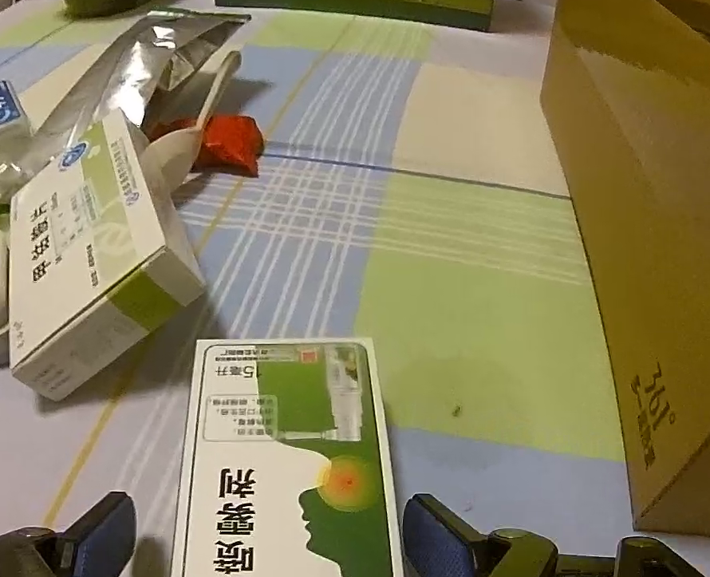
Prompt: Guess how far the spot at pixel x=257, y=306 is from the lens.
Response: Approximately 23.3 cm.

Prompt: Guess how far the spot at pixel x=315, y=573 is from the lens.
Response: Approximately 12.3 cm.

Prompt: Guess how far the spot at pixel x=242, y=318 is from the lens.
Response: Approximately 22.7 cm.

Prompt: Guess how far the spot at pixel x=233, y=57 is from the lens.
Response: Approximately 34.7 cm.

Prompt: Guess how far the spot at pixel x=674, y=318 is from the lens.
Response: Approximately 16.9 cm.

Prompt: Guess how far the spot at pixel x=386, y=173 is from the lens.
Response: Approximately 31.6 cm.

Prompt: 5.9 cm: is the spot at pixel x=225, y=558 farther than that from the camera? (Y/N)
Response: Y.

